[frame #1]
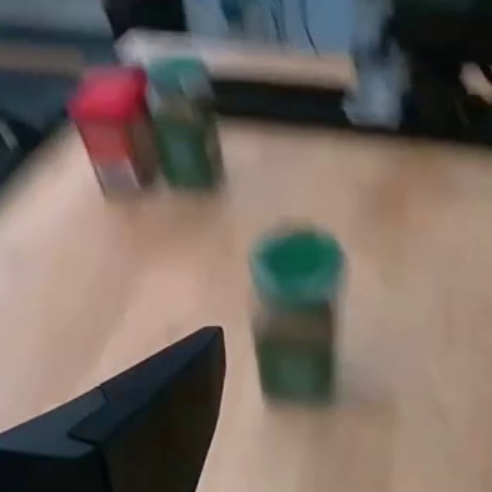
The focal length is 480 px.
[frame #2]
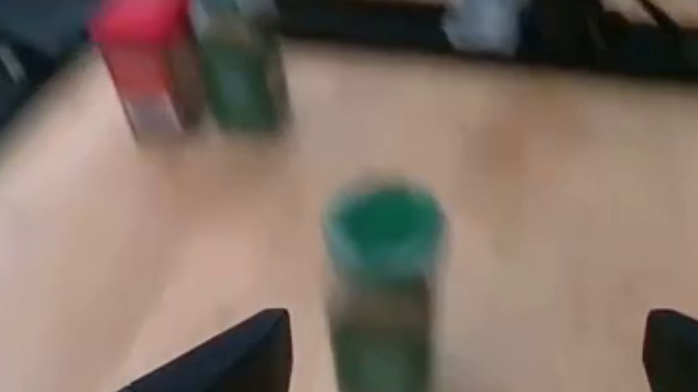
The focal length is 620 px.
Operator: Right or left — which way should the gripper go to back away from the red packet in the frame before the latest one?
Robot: right
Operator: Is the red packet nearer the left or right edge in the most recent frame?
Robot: left
